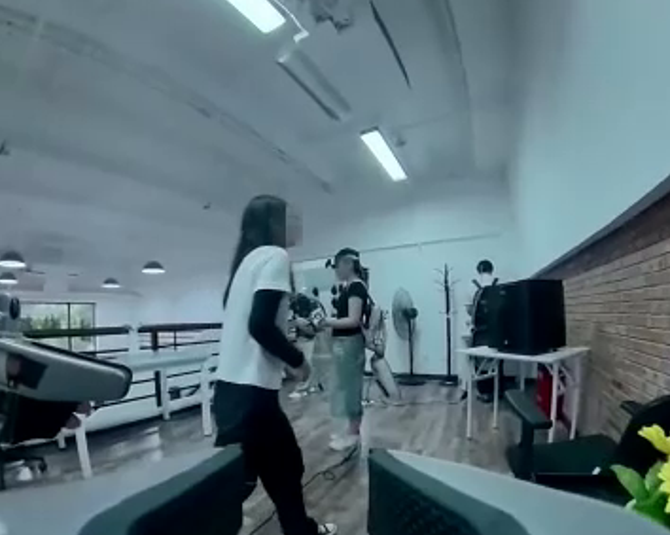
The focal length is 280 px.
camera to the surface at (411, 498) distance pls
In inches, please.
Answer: 2.6 inches.
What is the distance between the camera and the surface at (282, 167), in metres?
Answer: 3.824 metres.
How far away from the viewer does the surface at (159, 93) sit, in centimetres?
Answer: 222.3 centimetres.
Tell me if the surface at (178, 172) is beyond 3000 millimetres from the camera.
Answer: Yes.
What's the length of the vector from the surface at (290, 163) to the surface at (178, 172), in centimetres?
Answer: 153.8 centimetres.
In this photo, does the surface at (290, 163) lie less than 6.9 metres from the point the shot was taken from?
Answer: Yes.
